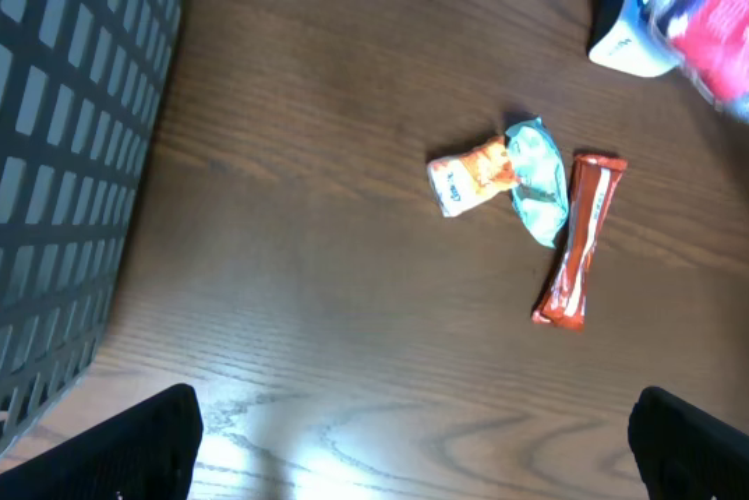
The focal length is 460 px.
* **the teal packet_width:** 0.04 m
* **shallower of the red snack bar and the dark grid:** the dark grid
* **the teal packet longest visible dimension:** 0.11 m
